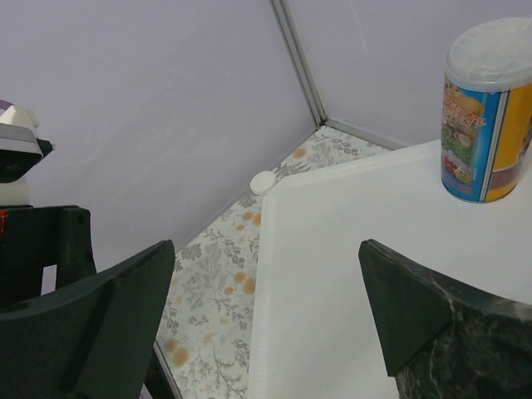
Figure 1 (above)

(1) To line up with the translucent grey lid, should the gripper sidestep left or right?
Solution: right
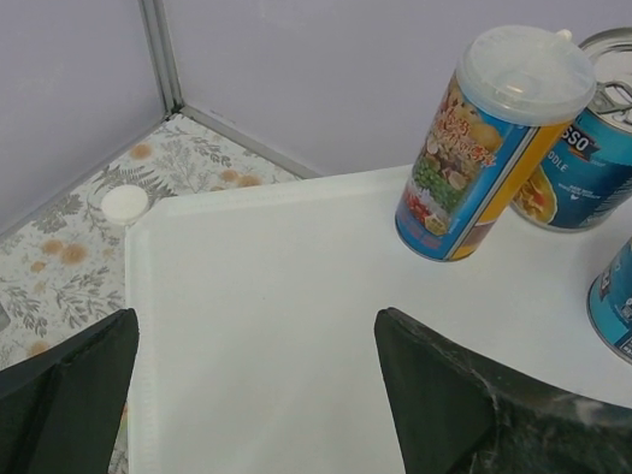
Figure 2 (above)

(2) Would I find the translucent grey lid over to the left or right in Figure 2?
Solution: right
